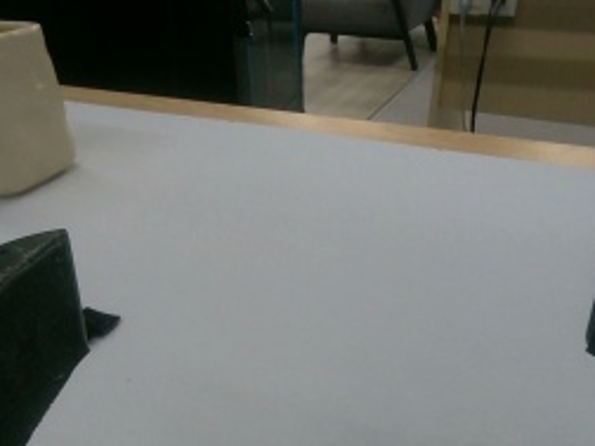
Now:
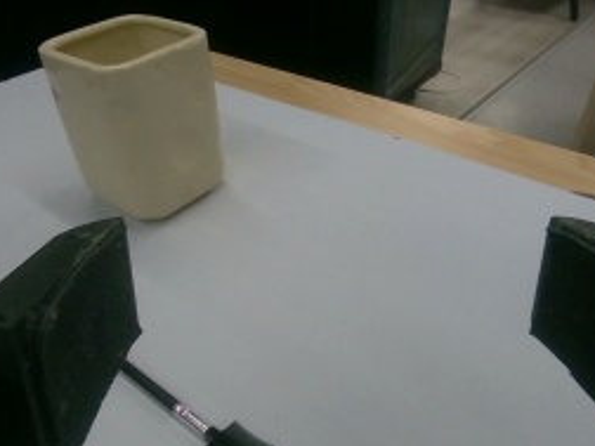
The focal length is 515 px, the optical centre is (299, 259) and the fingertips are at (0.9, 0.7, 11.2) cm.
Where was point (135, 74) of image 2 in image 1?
out of view
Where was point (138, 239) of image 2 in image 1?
out of view
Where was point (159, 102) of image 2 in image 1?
[0, 79]
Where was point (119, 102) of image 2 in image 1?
out of view
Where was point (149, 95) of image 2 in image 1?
out of view
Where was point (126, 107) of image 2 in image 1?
out of view
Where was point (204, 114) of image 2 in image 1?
[47, 94]
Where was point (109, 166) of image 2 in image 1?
out of view
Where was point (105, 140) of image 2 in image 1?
out of view
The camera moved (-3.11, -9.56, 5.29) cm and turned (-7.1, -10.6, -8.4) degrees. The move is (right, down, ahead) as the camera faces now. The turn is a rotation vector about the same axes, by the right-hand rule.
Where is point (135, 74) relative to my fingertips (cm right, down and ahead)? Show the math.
In image 1: out of view, so can't triangulate
Depth ~ 28.0 cm
Right of the camera = (x - centre x) * depth / focal length = (135 - 299) * 28.0 / 515 = -8.9 cm
Down from the camera = (y - centre y) * depth / focal length = (74 - 259) * 28.0 / 515 = -10.1 cm
From the fingertips = (right, down, depth) - fingertips = (-8.9, -10.1, 28.0) - (0.9, 0.7, 11.2) = (-9.8, -10.8, 16.8) cm
Between the fingers? no
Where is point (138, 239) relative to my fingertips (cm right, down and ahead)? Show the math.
In image 1: out of view, so can't triangulate
Depth ~ 33.5 cm
Right of the camera = (x - centre x) * depth / focal length = (138 - 299) * 33.5 / 515 = -10.5 cm
Down from the camera = (y - centre y) * depth / focal length = (239 - 259) * 33.5 / 515 = -1.3 cm
From the fingertips = (right, down, depth) - fingertips = (-10.5, -1.3, 33.5) - (0.9, 0.7, 11.2) = (-11.4, -2.0, 22.3) cm
Between the fingers? no
